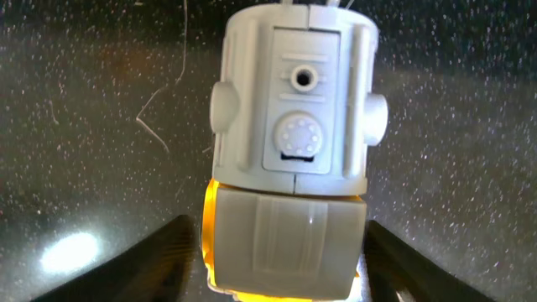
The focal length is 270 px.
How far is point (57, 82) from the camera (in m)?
0.140
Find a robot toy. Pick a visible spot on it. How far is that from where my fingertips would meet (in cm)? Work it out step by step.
Where the fingertips would meet: at (263, 252), depth ≈ 9.6 cm
Robot toy: at (294, 143), depth ≈ 6.9 cm
Forward = object depth − fingertip depth = 6.9 − 9.6 = -2.7 cm
Right of the fingertips ≈ 0.8 cm
Down from the fingertips ≈ -3.8 cm
Straight-line distance = √(forward² + right² + down²) = √((-2.7)² + 0.8² + (-3.8)²) = 4.7 cm
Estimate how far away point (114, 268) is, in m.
0.070
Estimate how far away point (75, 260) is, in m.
0.138
